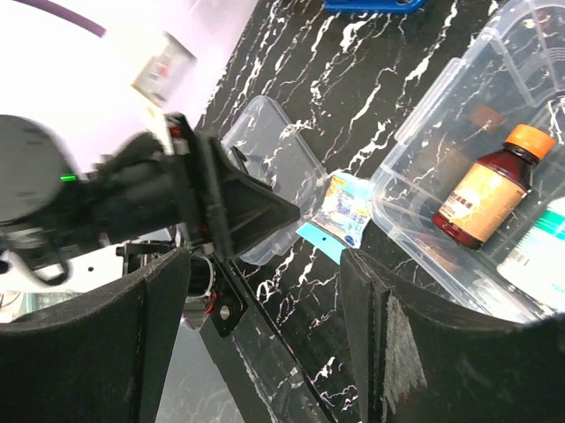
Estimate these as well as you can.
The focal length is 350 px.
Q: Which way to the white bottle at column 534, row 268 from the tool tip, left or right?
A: right
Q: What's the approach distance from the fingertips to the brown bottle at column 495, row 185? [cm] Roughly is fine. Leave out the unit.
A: 10
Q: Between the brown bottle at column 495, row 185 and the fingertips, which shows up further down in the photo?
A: the fingertips
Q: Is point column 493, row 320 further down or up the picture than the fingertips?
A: down
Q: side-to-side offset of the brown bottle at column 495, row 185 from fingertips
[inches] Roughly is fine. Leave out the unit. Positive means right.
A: +7
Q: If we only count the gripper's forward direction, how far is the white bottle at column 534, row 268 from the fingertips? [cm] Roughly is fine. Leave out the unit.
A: 3
